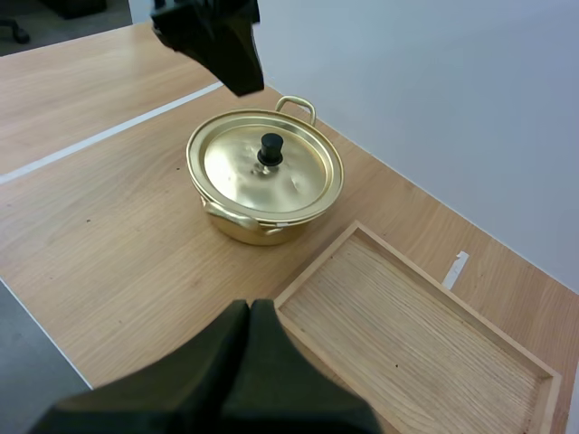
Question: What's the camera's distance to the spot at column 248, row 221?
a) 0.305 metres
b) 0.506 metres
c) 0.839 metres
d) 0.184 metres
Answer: a

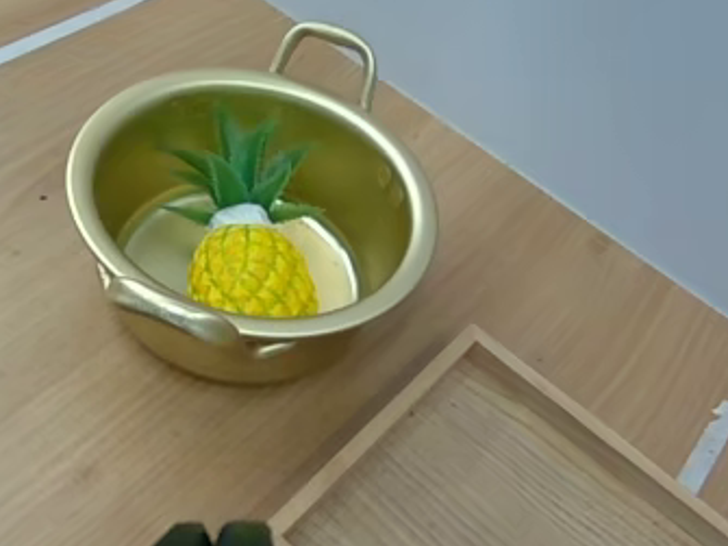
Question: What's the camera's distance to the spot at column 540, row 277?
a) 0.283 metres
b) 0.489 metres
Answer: b

